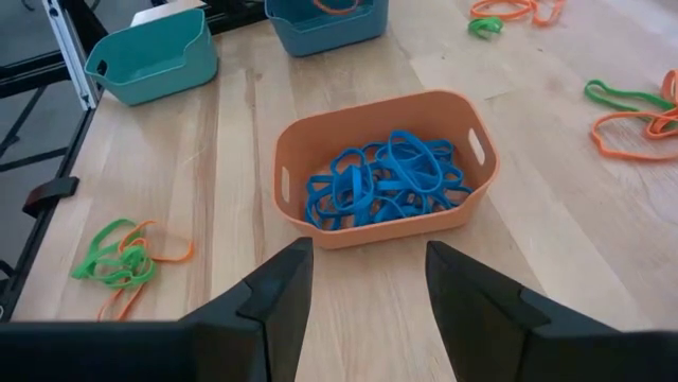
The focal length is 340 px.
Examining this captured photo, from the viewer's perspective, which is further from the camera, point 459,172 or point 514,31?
point 514,31

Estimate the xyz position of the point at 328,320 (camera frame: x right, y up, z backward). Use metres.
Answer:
(-0.008, -0.089, -0.240)

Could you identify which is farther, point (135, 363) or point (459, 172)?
point (459, 172)

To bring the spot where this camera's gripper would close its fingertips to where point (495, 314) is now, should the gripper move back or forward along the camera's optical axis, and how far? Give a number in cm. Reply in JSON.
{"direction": "back", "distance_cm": 4.0}

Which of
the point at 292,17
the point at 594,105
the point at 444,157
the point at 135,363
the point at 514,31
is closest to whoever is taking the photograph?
the point at 135,363

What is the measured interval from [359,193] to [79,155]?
0.372 metres

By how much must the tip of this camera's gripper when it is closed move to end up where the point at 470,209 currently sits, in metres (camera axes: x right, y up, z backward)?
(0.081, 0.007, -0.130)

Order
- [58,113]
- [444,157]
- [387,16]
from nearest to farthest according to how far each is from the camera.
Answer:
[444,157] → [387,16] → [58,113]

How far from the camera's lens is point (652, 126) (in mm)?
277

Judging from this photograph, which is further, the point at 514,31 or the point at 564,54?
the point at 514,31

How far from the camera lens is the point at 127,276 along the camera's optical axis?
0.941 feet

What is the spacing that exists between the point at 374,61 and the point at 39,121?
98.19 inches

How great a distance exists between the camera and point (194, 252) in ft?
0.975

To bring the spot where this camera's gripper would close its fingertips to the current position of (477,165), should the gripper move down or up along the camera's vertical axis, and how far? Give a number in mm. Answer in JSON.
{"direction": "up", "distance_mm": 39}

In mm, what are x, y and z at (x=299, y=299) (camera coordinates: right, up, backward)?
(-9, -24, -79)

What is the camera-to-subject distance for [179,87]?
0.446 m

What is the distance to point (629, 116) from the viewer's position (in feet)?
0.962

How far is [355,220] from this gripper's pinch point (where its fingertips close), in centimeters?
14.7

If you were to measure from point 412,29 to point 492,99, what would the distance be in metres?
0.166

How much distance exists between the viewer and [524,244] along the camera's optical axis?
24.5 centimetres

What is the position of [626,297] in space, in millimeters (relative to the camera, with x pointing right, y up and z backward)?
(180, -65, -213)

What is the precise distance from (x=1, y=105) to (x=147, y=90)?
2.714 m

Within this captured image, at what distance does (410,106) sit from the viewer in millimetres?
280

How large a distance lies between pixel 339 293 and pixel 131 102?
15.24 inches

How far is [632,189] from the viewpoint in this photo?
254mm

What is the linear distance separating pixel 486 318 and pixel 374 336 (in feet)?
0.561

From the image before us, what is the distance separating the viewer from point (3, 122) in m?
2.098
